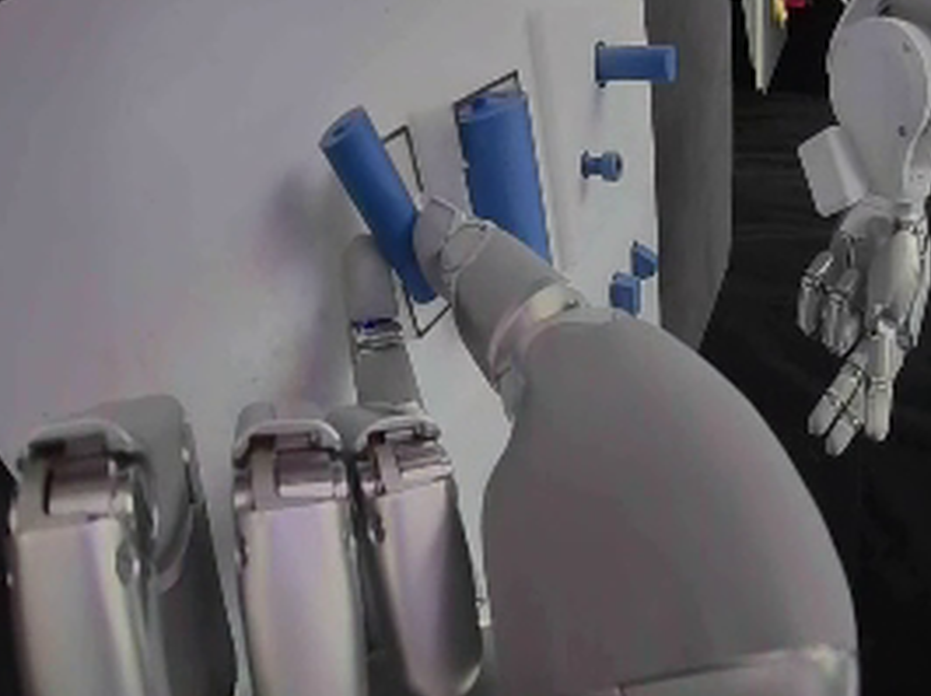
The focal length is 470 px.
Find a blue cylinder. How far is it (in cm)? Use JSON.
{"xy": [495, 131], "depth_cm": 15.1}
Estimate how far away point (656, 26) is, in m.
0.330
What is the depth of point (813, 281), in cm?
35.5
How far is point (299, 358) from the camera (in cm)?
13.5
